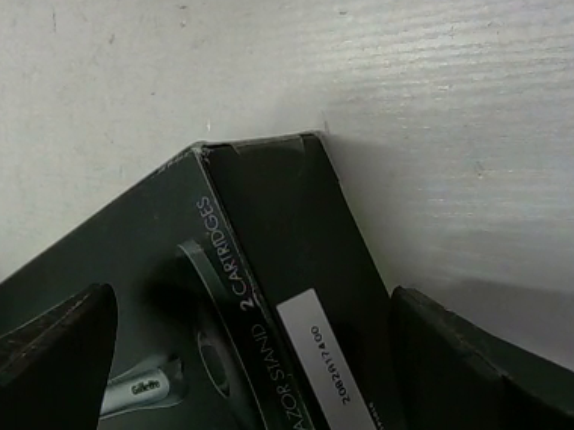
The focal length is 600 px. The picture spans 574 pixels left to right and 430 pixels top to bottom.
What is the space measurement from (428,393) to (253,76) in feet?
0.368

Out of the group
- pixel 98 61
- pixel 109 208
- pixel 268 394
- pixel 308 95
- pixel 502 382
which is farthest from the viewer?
pixel 98 61

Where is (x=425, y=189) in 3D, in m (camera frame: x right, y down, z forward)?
(0.037, -0.007, 0.163)

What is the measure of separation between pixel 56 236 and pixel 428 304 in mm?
187

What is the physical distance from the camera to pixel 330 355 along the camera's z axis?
139 millimetres

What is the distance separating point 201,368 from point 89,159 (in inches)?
5.00

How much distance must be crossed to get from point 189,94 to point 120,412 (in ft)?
0.345

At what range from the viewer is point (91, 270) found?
0.531 ft

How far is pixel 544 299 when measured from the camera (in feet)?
0.495

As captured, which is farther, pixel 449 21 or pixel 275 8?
pixel 275 8

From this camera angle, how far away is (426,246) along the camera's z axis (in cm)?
16.5

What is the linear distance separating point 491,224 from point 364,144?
4.1cm

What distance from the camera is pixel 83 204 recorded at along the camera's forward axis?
0.245 m

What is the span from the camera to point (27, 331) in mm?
105

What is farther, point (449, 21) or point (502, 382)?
point (449, 21)

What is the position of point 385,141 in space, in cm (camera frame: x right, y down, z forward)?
(2.7, -2.0, 16.6)

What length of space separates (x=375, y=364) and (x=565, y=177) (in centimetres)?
6.4

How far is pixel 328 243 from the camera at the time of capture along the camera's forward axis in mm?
156

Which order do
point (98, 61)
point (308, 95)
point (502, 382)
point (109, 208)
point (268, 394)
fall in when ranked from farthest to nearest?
point (98, 61), point (308, 95), point (109, 208), point (268, 394), point (502, 382)

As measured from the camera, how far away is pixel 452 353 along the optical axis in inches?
3.98

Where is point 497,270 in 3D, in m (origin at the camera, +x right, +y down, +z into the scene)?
(0.054, 0.014, 0.156)

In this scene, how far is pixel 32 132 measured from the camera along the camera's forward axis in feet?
0.841
